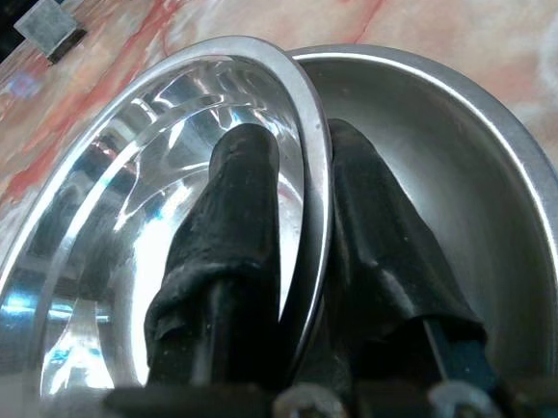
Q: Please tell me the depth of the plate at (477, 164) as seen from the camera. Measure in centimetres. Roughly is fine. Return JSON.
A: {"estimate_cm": 10}
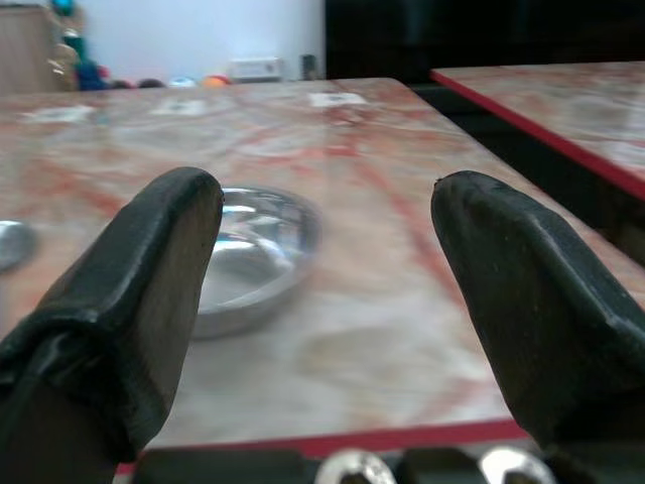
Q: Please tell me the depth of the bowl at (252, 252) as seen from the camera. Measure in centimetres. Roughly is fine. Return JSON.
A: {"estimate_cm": 31}
